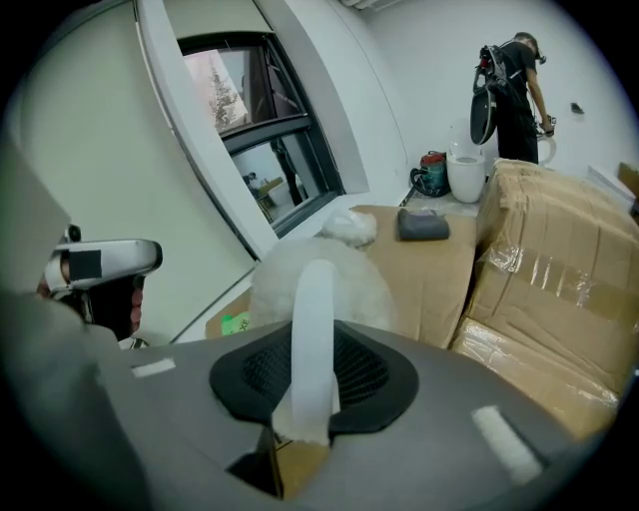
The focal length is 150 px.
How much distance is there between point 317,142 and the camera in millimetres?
1008

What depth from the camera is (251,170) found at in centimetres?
93.3

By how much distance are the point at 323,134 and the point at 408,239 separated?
1.022 m

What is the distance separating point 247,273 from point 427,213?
0.823 meters

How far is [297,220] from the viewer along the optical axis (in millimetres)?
1055

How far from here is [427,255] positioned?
0.302 m

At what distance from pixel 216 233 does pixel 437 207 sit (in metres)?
1.934

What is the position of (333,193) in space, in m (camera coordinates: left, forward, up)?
(-0.128, 1.221, 0.496)

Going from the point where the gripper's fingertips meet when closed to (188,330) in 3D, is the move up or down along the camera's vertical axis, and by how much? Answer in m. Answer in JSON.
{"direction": "down", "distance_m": 0.341}

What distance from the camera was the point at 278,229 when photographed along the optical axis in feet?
3.348

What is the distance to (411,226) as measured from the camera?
0.357 m

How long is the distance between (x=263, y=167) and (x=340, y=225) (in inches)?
35.70

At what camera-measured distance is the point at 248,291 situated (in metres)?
0.456

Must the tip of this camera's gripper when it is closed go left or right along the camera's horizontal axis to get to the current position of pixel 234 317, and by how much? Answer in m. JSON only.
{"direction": "left", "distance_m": 0.205}

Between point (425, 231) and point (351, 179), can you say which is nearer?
point (425, 231)

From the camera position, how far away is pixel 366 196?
3.420 feet

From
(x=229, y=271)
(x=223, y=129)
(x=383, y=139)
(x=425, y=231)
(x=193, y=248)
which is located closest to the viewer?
(x=425, y=231)

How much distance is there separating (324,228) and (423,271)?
0.316m

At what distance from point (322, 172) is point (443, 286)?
1.210m

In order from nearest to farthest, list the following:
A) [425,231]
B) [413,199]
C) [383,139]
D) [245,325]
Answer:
1. [245,325]
2. [425,231]
3. [383,139]
4. [413,199]

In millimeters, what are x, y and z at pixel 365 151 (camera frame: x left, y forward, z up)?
(-335, 931, 716)

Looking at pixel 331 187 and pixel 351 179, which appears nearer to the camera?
pixel 351 179

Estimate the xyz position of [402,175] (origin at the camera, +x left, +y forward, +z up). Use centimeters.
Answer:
(-92.9, 143.7, 84.7)

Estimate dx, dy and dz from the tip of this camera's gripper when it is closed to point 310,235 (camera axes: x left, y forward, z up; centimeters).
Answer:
(4.4, 76.9, 15.1)

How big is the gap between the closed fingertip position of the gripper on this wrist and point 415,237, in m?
0.362

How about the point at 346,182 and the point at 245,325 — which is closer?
the point at 245,325

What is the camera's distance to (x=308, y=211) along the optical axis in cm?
110.8
